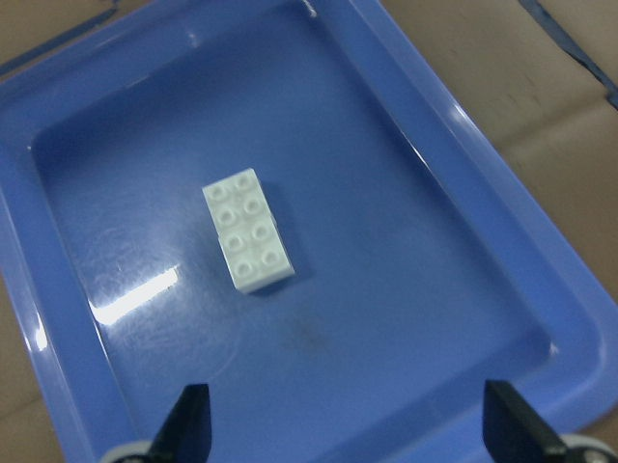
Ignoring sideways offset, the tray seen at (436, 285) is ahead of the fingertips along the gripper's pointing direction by 9.1 cm.
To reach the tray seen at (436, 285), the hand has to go right.
